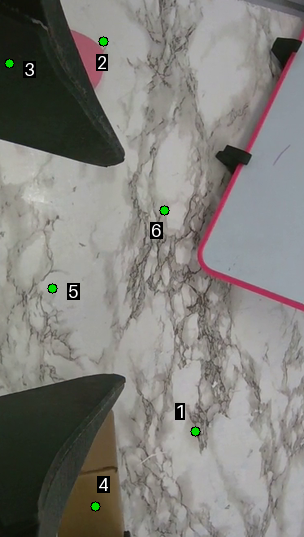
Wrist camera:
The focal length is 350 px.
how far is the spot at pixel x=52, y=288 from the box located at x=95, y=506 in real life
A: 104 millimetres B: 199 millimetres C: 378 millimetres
B
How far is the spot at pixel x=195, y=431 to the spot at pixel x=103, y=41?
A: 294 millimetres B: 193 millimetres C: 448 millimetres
C
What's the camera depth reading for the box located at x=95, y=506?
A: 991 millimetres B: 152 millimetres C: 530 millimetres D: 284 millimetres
D
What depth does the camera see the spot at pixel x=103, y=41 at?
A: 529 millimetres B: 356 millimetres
B
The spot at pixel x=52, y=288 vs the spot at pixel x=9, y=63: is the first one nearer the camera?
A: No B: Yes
A
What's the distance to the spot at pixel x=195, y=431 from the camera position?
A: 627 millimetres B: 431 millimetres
B
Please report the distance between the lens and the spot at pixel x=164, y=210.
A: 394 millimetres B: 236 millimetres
A
